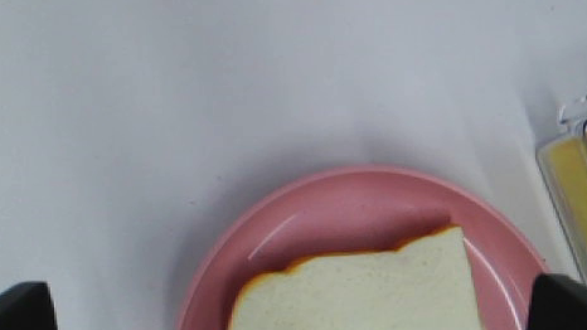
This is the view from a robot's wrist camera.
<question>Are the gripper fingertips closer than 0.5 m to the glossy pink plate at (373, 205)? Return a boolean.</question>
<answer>true</answer>
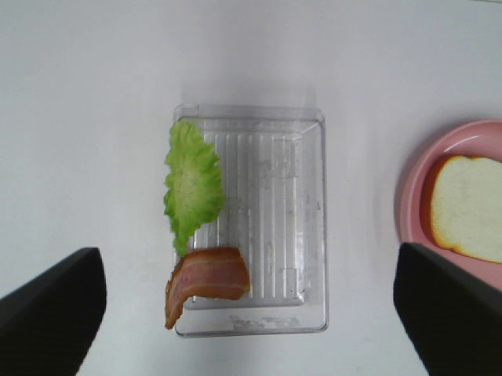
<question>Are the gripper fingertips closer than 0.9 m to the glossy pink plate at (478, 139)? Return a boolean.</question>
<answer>true</answer>
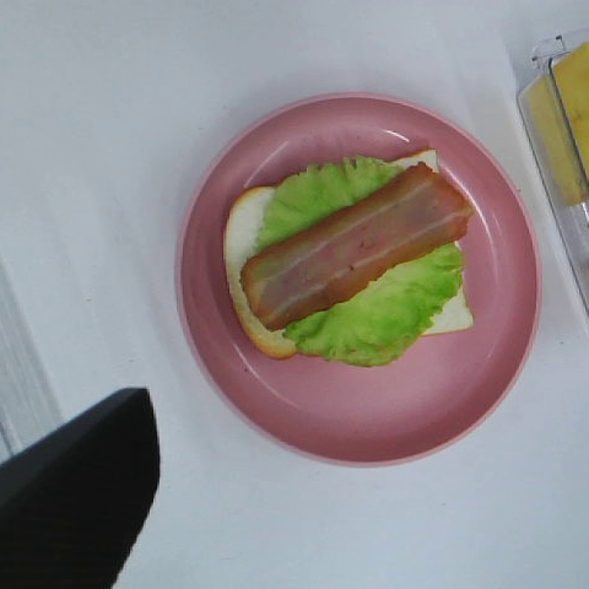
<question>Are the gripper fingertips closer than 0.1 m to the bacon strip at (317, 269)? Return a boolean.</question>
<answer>false</answer>
